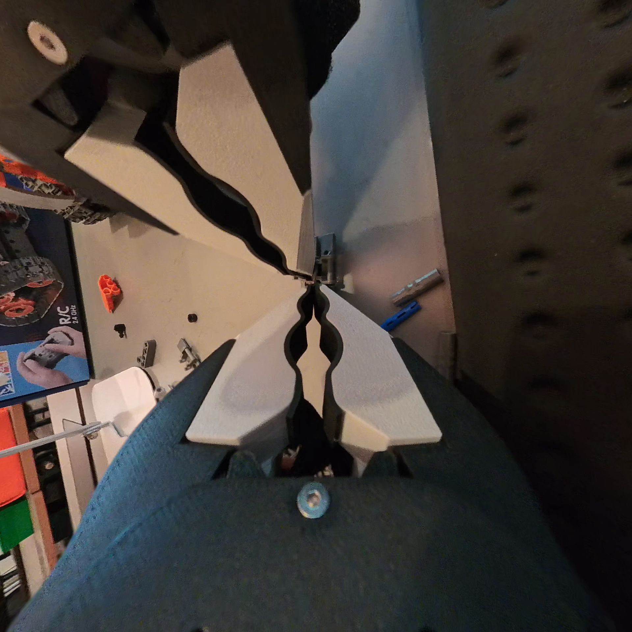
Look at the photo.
the spot at (552, 502) distance from lens: 92 millimetres.
depth of the spot at (142, 199): 92 millimetres.
depth order the spot at (605, 18) vs the spot at (361, 187) - farther: The spot at (361, 187).
nearest pick (the spot at (306, 46), the spot at (3, 578)): The spot at (306, 46).
